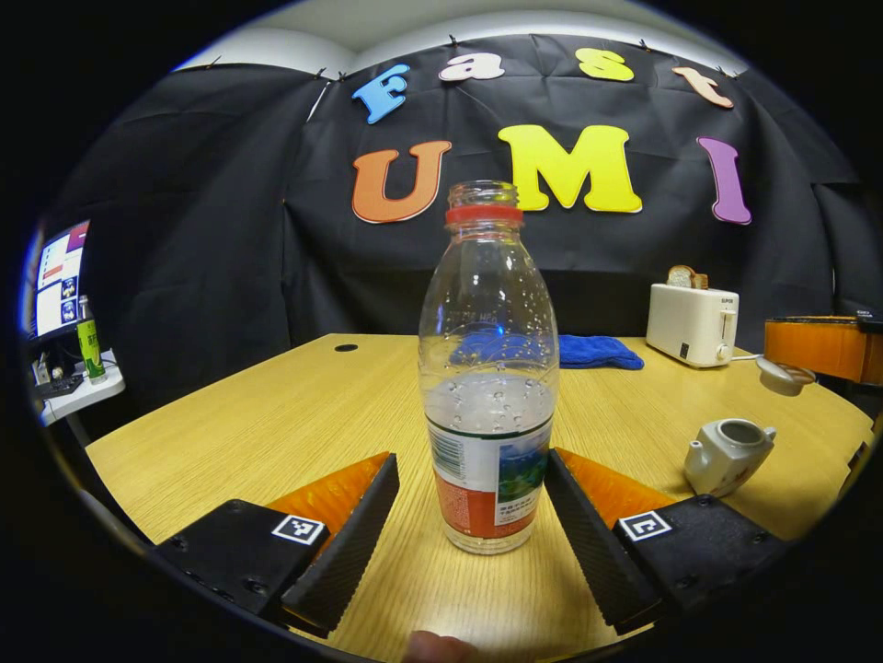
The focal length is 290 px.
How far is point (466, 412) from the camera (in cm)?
10.3
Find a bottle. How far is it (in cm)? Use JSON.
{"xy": [487, 319], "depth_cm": 9.9}
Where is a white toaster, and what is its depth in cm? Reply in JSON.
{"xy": [691, 314], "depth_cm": 40.8}
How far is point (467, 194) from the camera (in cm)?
10.2
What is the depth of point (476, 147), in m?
0.59
